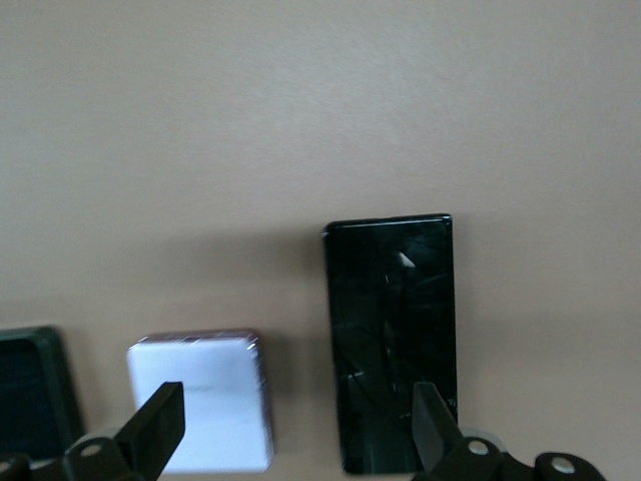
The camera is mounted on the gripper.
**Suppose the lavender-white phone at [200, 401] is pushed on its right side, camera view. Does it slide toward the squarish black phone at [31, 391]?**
yes

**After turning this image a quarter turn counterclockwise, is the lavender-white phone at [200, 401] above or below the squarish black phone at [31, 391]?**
above

